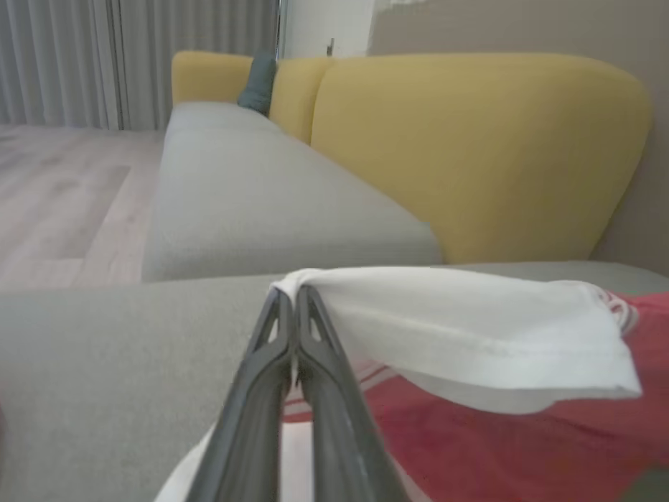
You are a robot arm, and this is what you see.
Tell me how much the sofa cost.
I can't tell what the sofa cost from a photo.

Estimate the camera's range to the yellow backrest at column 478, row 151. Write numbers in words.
twenty-eight inches

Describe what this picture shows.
A gripper is holding the white part of a red and white piece of fabric over a grey seat, with yellow backrests, a dark teal cushion, grey curtains and a pale wood-look floor beyond.

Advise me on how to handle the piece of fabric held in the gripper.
Keep a gentle but firm grip and lift it slowly so it doesn't slip, snag or stretch.

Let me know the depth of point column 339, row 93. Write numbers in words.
fifty-two inches

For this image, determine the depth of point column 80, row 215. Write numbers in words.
fifty-three inches

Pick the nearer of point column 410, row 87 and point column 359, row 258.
point column 359, row 258

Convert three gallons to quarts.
12 quarts

